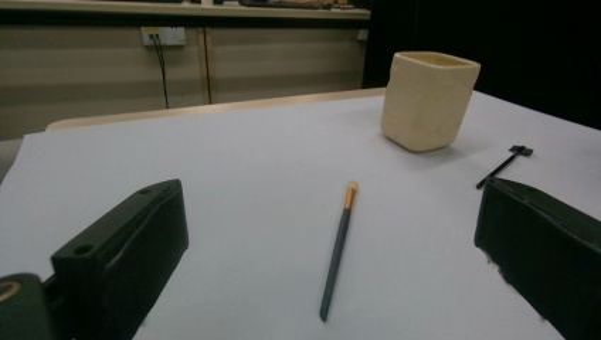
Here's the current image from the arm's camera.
(1) The cup at (433, 77) — how wide is it in reality? Give it in centimeters. Use a full sentence.
Solution: From the image, the width of the cup at (433, 77) is estimated at 9.9 cm.
(2) Estimate how far from the lens the pen at (353, 187) is. Give it in centimeters. Use a full sentence.
Solution: The z-distance from the camera to the pen at (353, 187) is 30.4 cm.
(3) Work out how far the cup at (433, 77) is from the camera's viewpoint. Give it in centimeters. Use a full sentence.
Solution: The cup at (433, 77) appears at a camera distance of 34.3 cm.
